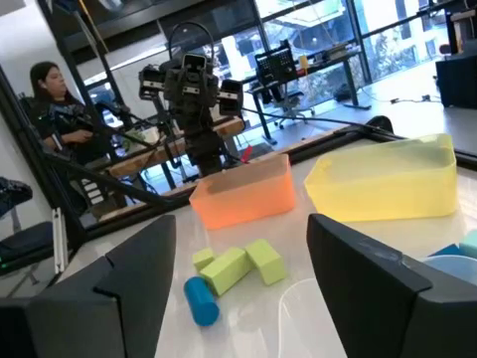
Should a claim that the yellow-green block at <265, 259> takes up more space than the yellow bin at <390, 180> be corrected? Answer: yes
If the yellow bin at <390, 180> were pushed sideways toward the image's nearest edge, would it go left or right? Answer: right
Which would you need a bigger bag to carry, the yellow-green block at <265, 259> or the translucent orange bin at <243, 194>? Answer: the translucent orange bin
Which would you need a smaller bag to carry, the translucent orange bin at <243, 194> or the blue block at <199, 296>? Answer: the blue block
